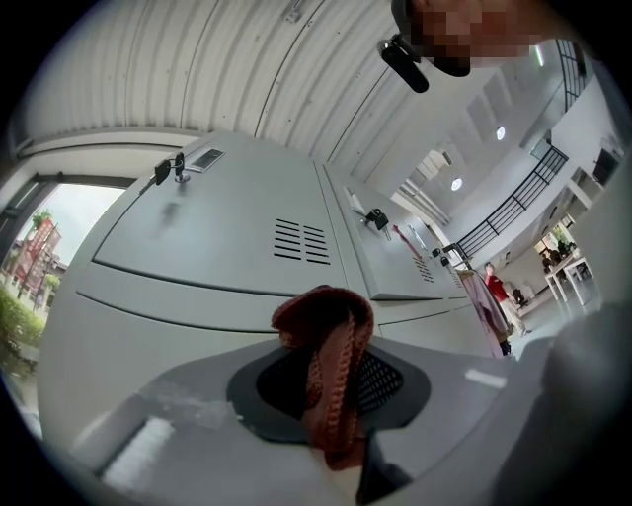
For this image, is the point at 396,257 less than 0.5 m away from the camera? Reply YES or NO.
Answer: YES
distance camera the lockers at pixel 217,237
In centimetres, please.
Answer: Close to 13 cm.
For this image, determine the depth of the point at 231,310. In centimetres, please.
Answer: Roughly 10 cm.
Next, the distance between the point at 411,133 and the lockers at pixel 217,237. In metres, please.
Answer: I get 1.79 m.
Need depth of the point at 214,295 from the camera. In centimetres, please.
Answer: The depth is 10 cm.
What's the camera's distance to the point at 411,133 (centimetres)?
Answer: Close to 106 cm.
